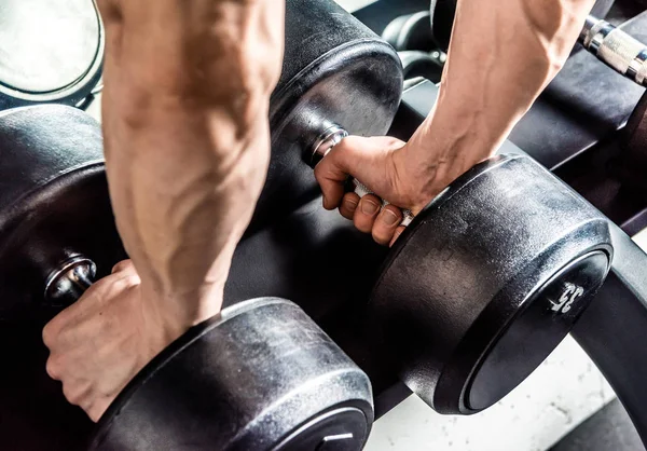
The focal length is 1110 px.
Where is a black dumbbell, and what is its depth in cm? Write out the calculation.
Location: (485, 279)
Opposite edges: (412, 390), (554, 178)
Size in the image = sqrt((554 - 412)^2 + (390 - 178)^2) = 255 px
Physical size ≈ 20.0 cm
Distance = focal length * physical size / size in the image = 1110 * 20.0 / 255 = 87.1 cm
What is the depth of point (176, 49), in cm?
59.4
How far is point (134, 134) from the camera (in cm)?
63.0
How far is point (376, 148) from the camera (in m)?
0.980
